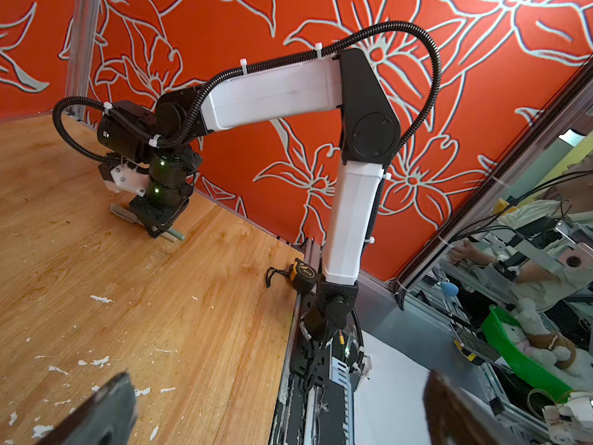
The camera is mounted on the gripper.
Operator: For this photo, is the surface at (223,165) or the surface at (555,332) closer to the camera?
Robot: The surface at (223,165)
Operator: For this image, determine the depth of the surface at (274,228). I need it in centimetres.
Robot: 85.2 cm
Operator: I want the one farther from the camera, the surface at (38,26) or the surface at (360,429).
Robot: The surface at (38,26)
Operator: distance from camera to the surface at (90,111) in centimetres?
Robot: 75.4 cm
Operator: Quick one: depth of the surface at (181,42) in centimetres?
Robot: 67.0 cm
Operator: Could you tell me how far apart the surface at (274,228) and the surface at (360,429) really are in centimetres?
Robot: 50.6 cm
